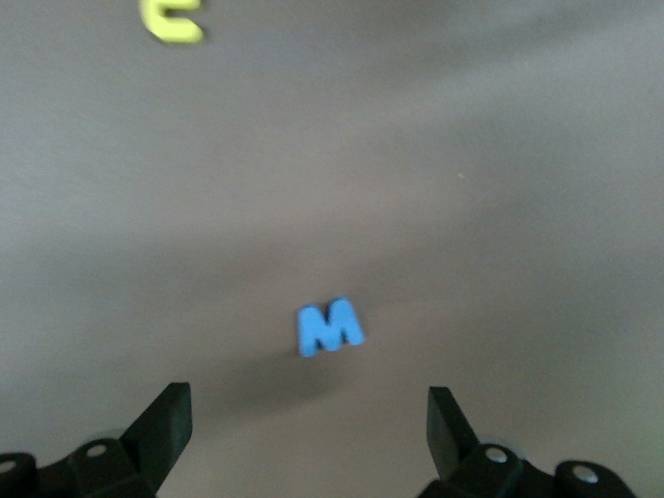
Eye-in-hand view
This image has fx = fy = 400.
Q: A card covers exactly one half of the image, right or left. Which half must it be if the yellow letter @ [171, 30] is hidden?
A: left
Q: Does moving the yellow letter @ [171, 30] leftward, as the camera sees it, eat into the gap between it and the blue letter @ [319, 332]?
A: no
